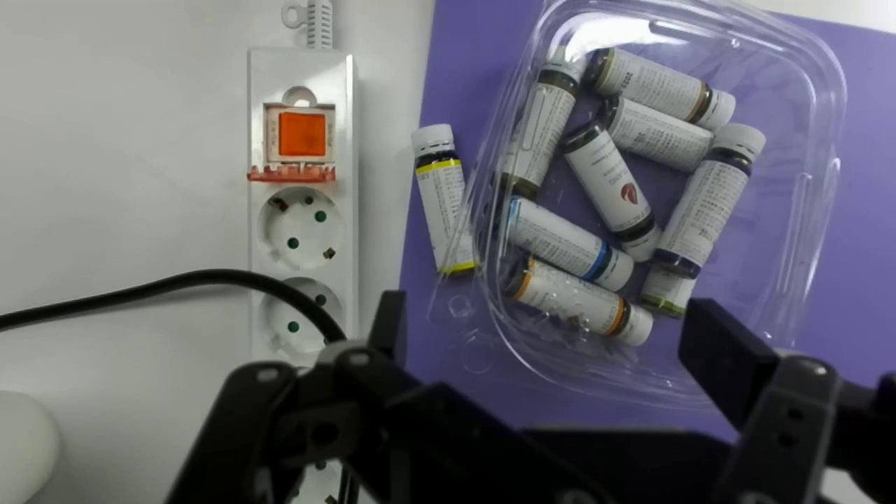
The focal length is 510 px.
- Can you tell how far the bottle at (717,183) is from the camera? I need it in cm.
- about 25.0 cm
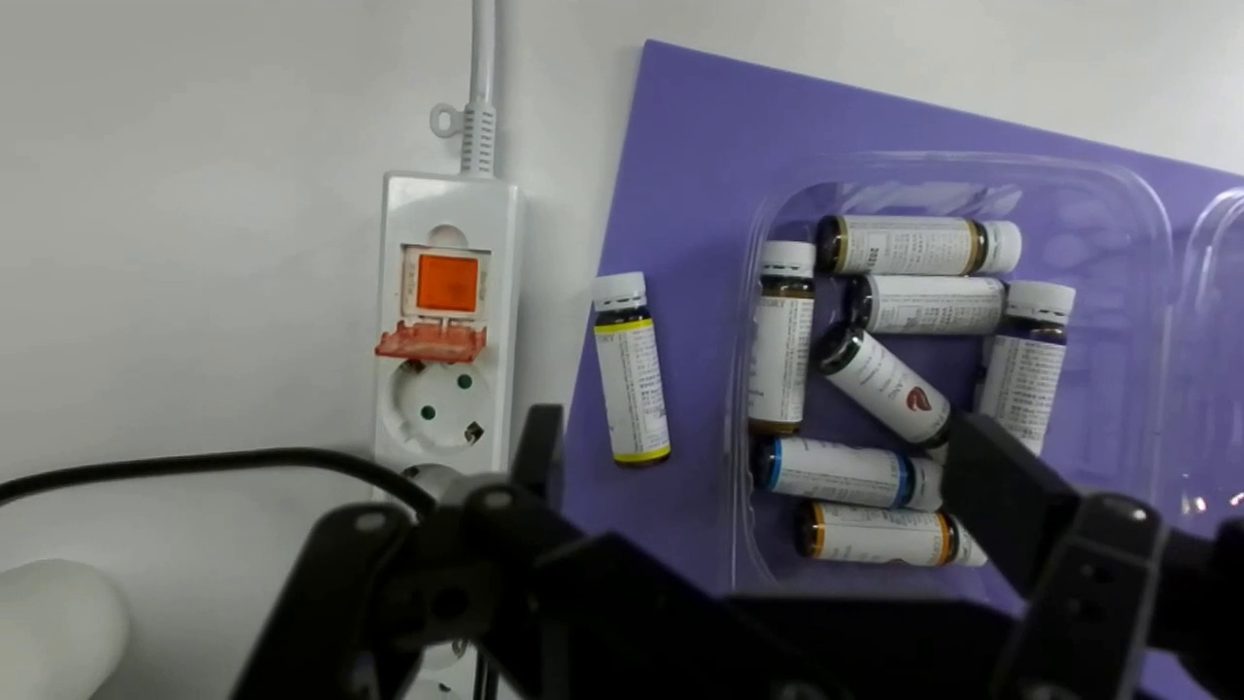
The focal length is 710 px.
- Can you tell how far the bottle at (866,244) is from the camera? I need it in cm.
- about 28.1 cm
